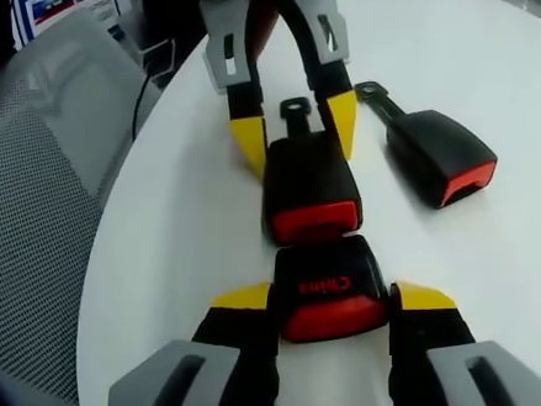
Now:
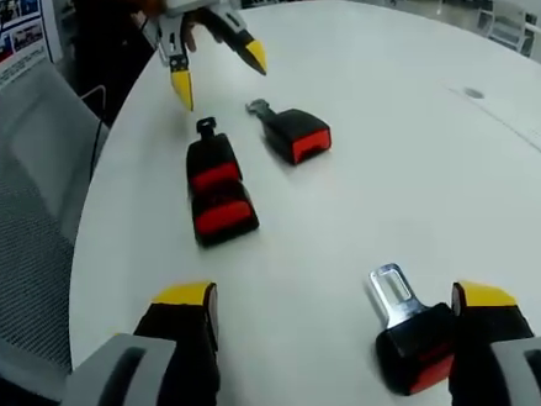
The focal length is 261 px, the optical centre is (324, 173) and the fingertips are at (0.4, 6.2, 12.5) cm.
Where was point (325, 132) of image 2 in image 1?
[491, 165]
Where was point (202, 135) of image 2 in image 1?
[290, 127]
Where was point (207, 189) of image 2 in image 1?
[302, 237]
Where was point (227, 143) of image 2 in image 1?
[340, 157]
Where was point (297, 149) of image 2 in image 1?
[452, 187]
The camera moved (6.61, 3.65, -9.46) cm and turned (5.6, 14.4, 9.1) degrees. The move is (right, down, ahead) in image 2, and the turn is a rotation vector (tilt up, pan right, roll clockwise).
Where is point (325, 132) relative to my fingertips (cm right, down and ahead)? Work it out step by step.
Same point in image 1: (491, 165)
Lens distortion: too large to triangulate
Depth by eye ~ 26.0 cm
Right of the camera = (x - centre x) * depth / focal length = (325 - 324) * 26.0 / 261 = 0.1 cm
Down from the camera = (y - centre y) * depth / focal length = (132 - 173) * 26.0 / 261 = -4.1 cm
From the fingertips = (right, down, depth) - fingertips = (0.1, -4.1, 26.0) - (0.4, 6.2, 12.5) = (-0.3, -10.3, 13.5) cm
Would the fingertips close on that exact spot? no
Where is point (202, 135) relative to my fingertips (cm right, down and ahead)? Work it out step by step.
Same point in image 1: (290, 127)
Lens distortion: too large to triangulate
Depth by eye ~ 30.1 cm
Right of the camera ~ -15.4 cm
Down from the camera ~ -4.8 cm
From the fingertips = (right, down, depth) - fingertips = (-15.4, -4.8, 30.1) - (0.4, 6.2, 12.5) = (-15.8, -11.0, 17.6) cm
Would the fingertips close on that exact spot? no
